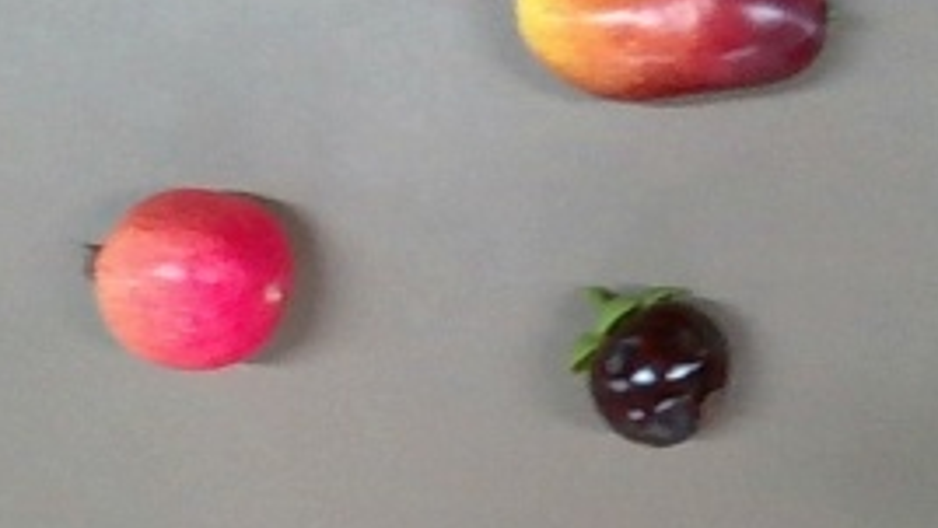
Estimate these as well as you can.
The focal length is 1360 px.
- Could you tell me whether the small dark purple fruit located at (659, 365) would fit into a gap 25mm wide?
- no
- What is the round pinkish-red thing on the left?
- An apple-like fruit
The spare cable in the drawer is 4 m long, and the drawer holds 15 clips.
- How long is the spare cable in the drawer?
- 4 m
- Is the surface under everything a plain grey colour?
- Yes, the surface is plain grey.
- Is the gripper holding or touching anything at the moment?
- No, no gripper is visible and nothing in view is being held or touched.
- camera to the small dark purple fruit located at (659, 365) distance pls
- about 539mm
